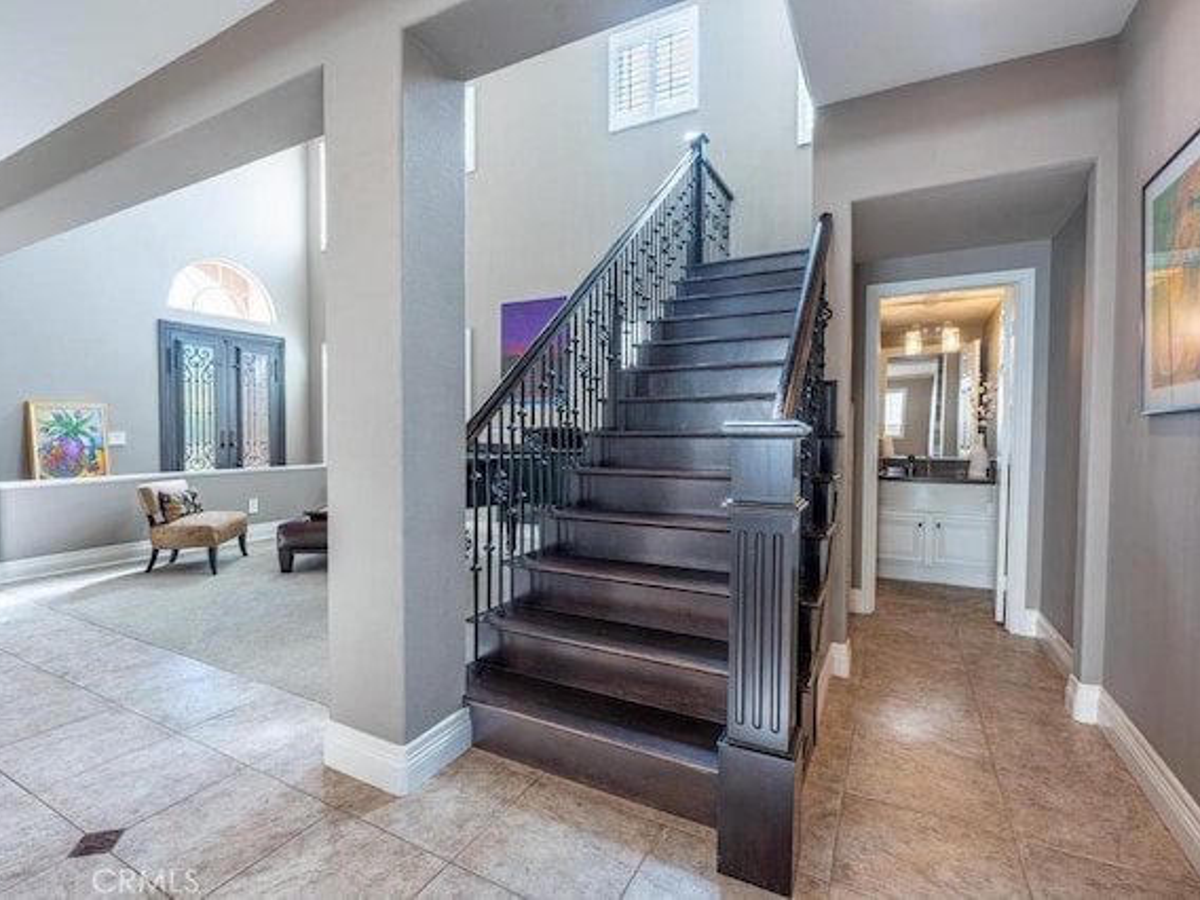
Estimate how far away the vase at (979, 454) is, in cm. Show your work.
Edge pixels: (980, 435), (977, 480)
Actual span: about 36.4 cm
Apparent span = sqrt((980 - 977)^2 + (480 - 435)^2) = 45 px
Focal length: about 590 px
Distance = focal length * actual span / apparent span = 590 * 36.4 / 45 = 477.2 cm
